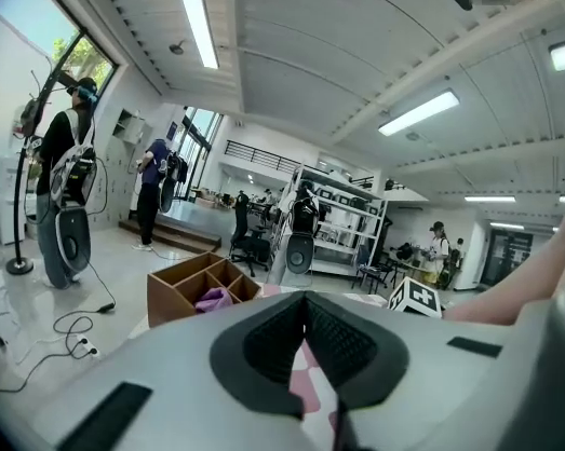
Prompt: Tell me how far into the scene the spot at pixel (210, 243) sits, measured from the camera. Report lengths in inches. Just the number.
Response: 112.0

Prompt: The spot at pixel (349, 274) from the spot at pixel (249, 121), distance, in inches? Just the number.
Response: 148.2

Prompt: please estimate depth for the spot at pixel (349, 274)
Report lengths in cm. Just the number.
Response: 305.9

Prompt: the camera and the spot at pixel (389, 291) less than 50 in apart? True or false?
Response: false

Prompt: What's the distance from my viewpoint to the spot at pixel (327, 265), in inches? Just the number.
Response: 126.3

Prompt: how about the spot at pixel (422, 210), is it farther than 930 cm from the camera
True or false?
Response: false

